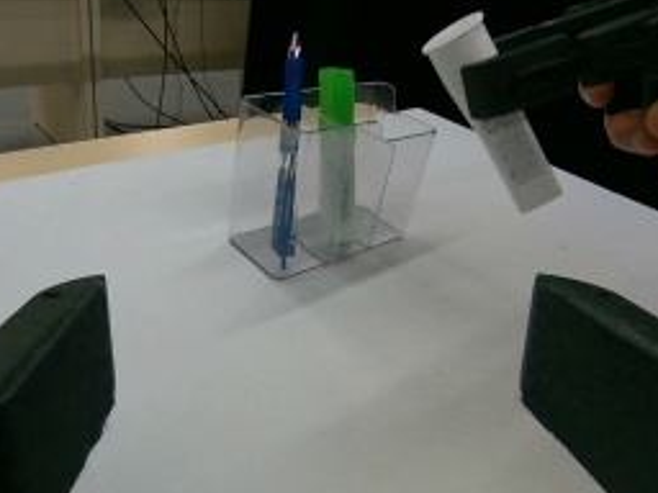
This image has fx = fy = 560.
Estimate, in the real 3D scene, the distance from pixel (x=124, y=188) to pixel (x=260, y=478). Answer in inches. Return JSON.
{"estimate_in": 10.8}
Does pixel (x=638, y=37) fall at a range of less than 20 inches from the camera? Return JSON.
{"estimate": true}
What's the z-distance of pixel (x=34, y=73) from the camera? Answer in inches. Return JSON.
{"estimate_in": 61.0}
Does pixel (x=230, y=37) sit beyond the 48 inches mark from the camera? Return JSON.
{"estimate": true}
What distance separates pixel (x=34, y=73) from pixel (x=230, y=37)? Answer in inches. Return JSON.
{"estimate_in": 23.7}
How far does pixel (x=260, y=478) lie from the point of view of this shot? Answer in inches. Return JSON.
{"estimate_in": 9.2}
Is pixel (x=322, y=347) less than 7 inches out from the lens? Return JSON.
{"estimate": false}
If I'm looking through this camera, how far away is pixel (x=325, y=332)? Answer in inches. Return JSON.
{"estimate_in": 12.7}
